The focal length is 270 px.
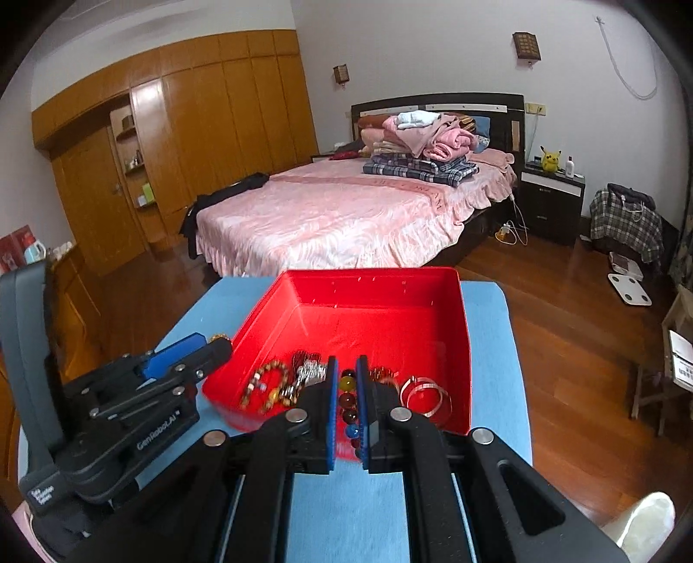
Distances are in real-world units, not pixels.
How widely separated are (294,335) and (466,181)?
1247 millimetres

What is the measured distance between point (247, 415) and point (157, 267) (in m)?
2.825

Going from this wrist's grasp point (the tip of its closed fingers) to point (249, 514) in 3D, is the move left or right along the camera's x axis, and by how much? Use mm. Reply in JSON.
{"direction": "left", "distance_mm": 22}

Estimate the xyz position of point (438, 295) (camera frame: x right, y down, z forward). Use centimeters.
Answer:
(12.3, 0.0, 34.2)

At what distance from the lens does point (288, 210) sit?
1028 mm

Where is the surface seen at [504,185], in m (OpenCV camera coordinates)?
(1.059, -0.740, 1.449)

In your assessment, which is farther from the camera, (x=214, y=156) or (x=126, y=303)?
(x=214, y=156)

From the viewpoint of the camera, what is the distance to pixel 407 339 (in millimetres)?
328

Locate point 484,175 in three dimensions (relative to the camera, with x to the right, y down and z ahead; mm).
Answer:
(827, -721, 1327)

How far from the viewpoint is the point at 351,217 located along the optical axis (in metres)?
0.863

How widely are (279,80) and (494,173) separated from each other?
115.92 inches

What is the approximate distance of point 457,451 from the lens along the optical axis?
0.066m

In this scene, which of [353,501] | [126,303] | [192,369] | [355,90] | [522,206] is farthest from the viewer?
[355,90]

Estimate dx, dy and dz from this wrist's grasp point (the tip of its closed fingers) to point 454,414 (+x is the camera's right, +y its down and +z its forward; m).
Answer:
(0.100, 0.075, 0.089)

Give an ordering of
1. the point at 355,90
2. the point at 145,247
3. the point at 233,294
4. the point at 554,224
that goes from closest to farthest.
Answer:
the point at 233,294 → the point at 554,224 → the point at 355,90 → the point at 145,247

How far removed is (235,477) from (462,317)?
0.245 metres

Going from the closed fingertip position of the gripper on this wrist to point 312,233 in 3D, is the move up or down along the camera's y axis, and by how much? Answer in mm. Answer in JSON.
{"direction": "up", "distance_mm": 226}

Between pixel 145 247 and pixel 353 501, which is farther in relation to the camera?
pixel 145 247

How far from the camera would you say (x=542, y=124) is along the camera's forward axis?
126.6 cm

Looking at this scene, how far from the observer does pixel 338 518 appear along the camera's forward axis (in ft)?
0.550

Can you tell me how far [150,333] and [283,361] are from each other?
5.243 ft

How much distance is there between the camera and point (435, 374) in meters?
0.276

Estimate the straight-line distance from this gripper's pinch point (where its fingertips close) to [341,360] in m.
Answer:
0.192

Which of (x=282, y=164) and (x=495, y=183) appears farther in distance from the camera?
(x=282, y=164)

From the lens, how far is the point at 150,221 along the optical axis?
7.979ft

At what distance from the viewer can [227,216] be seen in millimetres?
1172

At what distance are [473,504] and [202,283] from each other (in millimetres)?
2114
